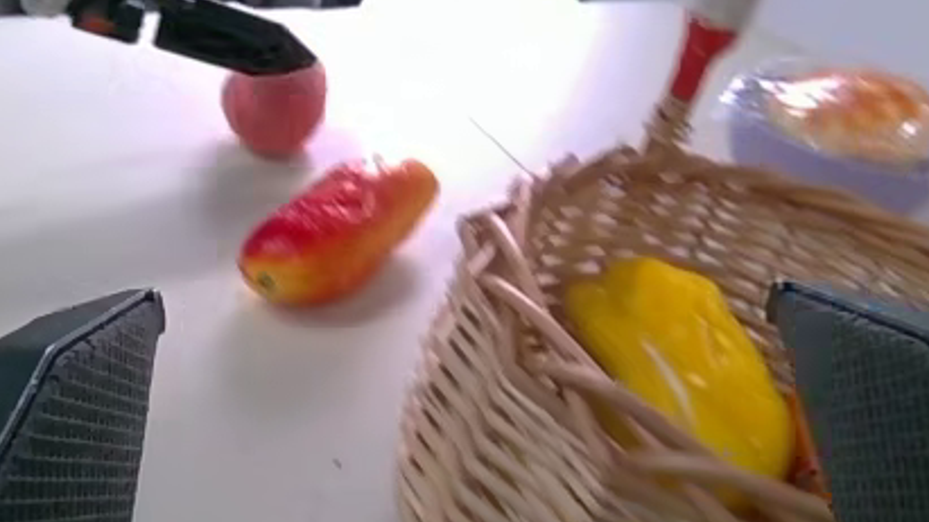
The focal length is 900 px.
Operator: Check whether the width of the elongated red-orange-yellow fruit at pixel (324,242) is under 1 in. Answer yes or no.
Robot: No.
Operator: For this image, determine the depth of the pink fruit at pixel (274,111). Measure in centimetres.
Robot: About 47.8 cm.
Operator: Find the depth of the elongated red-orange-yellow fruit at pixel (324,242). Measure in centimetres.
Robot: About 37.4 cm.
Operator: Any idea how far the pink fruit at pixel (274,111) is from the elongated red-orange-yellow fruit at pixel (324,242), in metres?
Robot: About 0.132 m.
